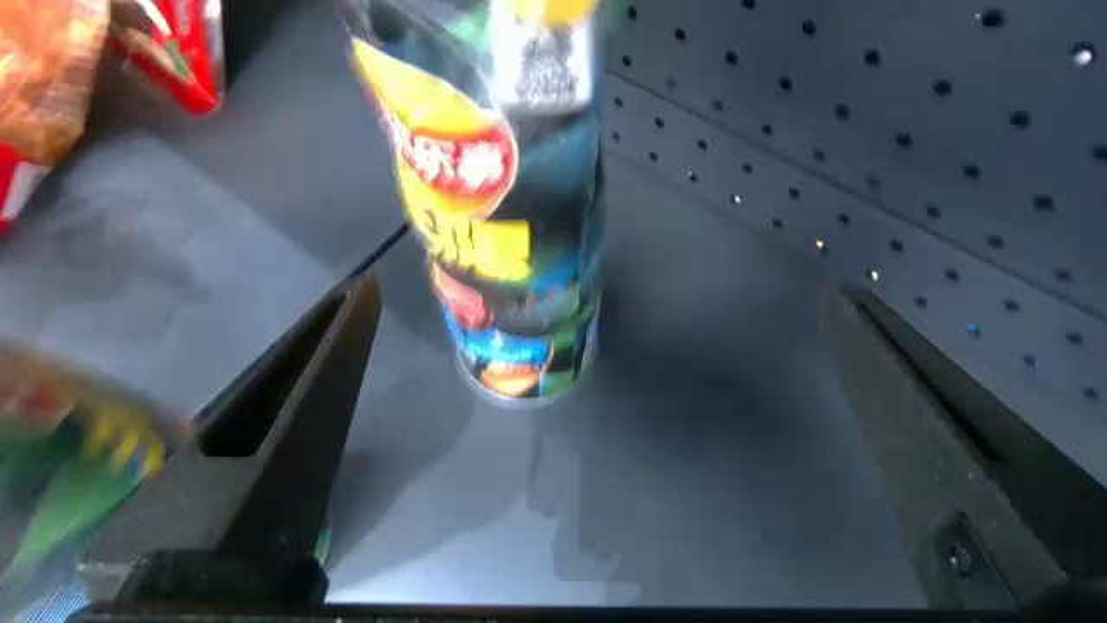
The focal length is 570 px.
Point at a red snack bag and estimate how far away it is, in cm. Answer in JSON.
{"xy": [166, 32], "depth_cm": 31.9}
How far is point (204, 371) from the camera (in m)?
0.267
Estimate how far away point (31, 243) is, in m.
0.304
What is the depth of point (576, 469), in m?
0.242
